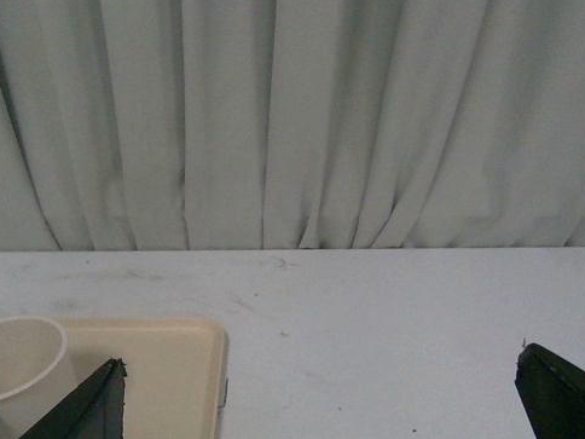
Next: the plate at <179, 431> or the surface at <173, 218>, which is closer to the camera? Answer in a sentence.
Between the plate at <179, 431> and the surface at <173, 218>, the one that comes first in depth is the plate at <179, 431>.
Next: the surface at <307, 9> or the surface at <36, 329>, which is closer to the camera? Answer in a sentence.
Between the surface at <307, 9> and the surface at <36, 329>, the one that comes first in depth is the surface at <36, 329>.
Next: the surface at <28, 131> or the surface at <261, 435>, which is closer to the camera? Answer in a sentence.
Between the surface at <28, 131> and the surface at <261, 435>, the one that comes first in depth is the surface at <261, 435>.
